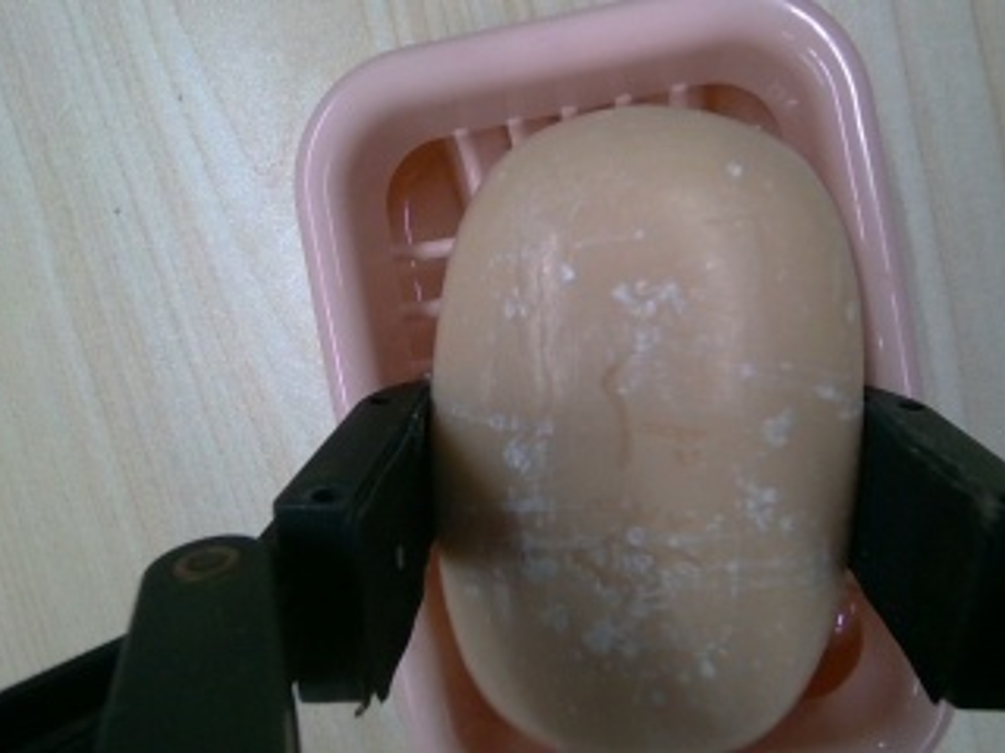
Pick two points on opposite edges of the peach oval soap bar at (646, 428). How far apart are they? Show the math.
True size ≈ 4.9 cm
Edges: (434, 428), (858, 428)
Size in the image = 858 − 434 = 424 px
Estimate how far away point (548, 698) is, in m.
0.081
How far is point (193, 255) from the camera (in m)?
0.137
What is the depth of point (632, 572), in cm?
7.5
